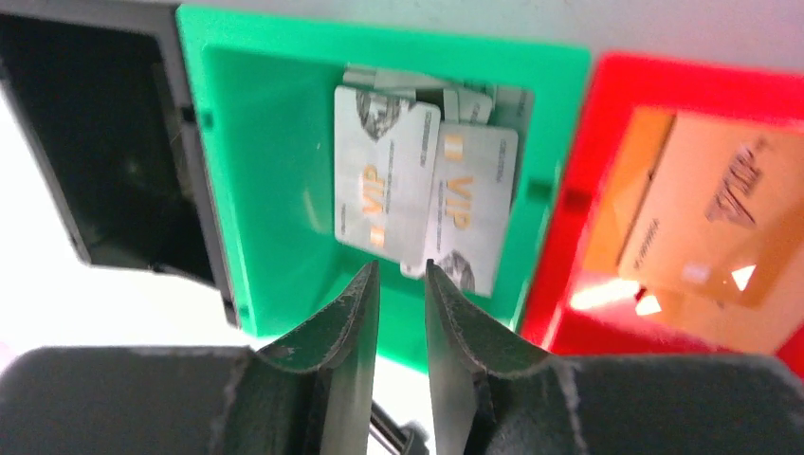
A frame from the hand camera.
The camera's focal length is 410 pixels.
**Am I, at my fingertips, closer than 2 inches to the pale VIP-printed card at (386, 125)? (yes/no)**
no

